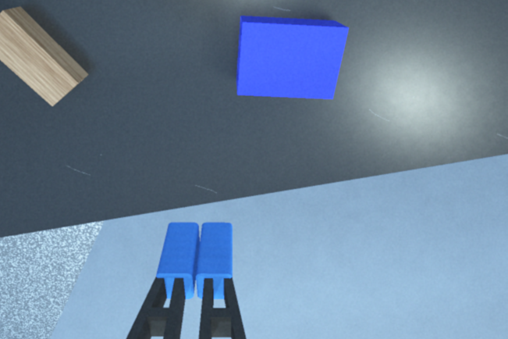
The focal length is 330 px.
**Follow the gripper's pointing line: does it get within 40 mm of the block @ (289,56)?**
no

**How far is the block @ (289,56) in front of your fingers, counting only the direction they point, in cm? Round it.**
The block @ (289,56): 17 cm.

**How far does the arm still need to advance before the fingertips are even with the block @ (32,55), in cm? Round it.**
Around 18 cm forward.

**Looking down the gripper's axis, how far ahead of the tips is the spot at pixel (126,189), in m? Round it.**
That'd be 0.20 m.

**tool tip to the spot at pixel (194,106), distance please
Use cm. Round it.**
Around 21 cm, I'd say.

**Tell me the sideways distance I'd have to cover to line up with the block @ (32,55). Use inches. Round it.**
About 6 in left.

